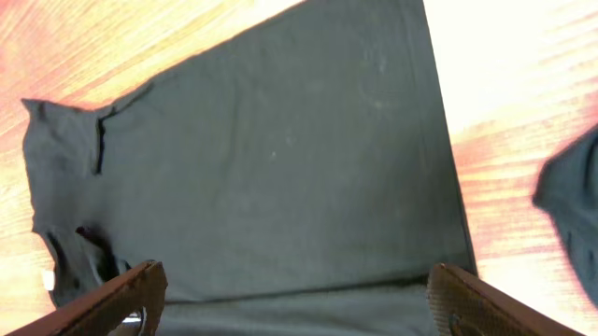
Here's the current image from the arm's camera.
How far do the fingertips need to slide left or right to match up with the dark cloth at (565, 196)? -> Looks like 7.4 inches to the right.
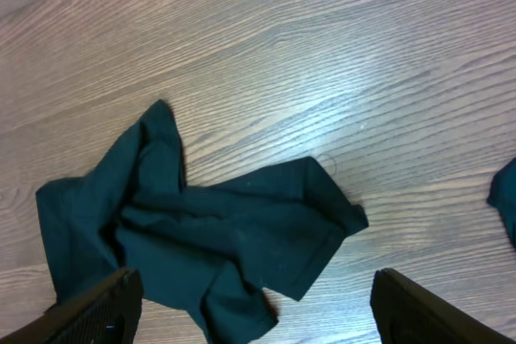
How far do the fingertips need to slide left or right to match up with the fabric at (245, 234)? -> Looks like 0.6 inches to the left.
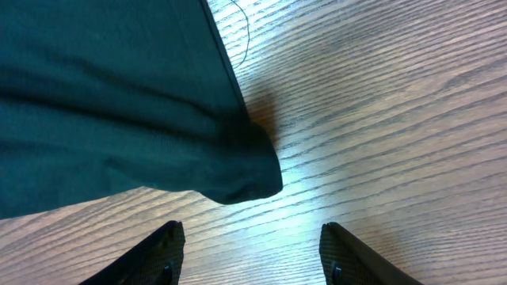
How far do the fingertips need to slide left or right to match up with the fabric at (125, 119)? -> Looks like 3.4 inches to the left.
